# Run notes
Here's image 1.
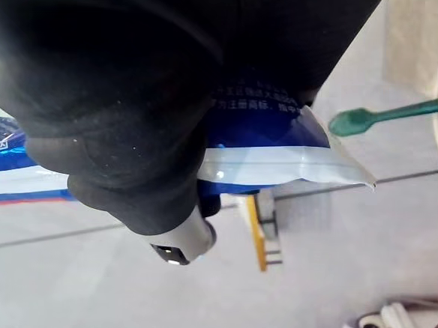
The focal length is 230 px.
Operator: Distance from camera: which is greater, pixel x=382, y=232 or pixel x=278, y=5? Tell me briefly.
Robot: Between pixel x=382, y=232 and pixel x=278, y=5, the one lying at greater depth is pixel x=382, y=232.
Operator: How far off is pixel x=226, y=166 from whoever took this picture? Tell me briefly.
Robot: The distance from the camera to pixel x=226, y=166 is 93 mm.
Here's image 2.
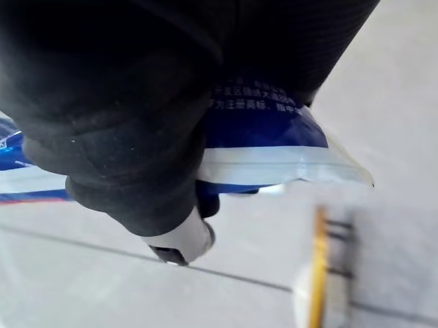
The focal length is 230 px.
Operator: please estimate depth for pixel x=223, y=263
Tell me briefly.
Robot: The range from the camera to pixel x=223, y=263 is 471 mm.
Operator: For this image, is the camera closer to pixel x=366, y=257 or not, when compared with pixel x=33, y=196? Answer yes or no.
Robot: No.
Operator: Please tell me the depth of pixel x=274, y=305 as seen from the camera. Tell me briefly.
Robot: Along the camera's viewing axis, pixel x=274, y=305 is 445 mm out.
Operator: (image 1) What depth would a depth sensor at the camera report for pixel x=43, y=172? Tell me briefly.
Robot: Looking through the camera, pixel x=43, y=172 is about 100 mm away.
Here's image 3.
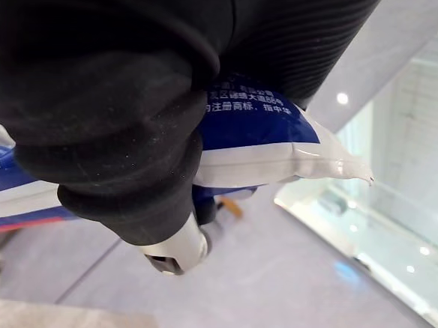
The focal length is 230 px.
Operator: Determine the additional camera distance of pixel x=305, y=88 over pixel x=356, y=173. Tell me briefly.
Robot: With pixel x=356, y=173 set to zero depth, pixel x=305, y=88 sits at 23 mm.
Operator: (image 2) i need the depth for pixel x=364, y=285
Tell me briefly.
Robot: Pixel x=364, y=285 lies at roughly 364 mm from the camera.
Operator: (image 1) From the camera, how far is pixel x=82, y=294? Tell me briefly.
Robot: Seen from the camera, pixel x=82, y=294 lies at a depth of 807 mm.
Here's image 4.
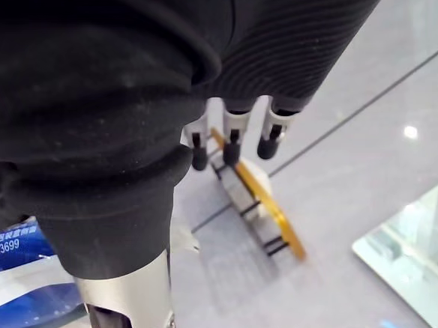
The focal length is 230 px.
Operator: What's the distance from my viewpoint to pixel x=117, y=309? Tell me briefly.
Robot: The estimated depth of pixel x=117, y=309 from the camera is 69 mm.
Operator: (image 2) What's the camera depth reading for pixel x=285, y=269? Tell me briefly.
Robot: The distance from the camera to pixel x=285, y=269 is 417 mm.
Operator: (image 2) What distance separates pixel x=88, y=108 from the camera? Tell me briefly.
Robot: The camera sees pixel x=88, y=108 at a depth of 55 mm.
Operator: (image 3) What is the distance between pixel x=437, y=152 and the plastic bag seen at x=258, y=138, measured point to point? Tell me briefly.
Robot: Straight-line distance, pixel x=437, y=152 to the plastic bag seen at x=258, y=138: 1176 mm.
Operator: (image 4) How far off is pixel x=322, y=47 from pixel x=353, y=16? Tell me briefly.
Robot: Measured in 3D, the distance from pixel x=353, y=16 to pixel x=322, y=47 is 14 mm.
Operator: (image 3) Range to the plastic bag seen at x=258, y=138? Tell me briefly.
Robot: The plastic bag seen at x=258, y=138 lies at roughly 83 mm from the camera.
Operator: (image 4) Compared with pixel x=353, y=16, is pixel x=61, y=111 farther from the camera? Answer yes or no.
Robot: No.
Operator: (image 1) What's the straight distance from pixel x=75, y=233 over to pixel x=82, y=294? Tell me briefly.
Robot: The distance of pixel x=75, y=233 from pixel x=82, y=294 is about 335 mm.
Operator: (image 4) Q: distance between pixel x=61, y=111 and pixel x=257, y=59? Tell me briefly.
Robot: Taking depth into account, pixel x=61, y=111 and pixel x=257, y=59 are 76 mm apart.
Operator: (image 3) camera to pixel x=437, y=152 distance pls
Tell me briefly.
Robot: Relative to the camera, pixel x=437, y=152 sits at a depth of 898 mm.
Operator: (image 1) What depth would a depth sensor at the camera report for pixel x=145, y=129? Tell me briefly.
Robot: Along the camera's viewing axis, pixel x=145, y=129 is 62 mm out.
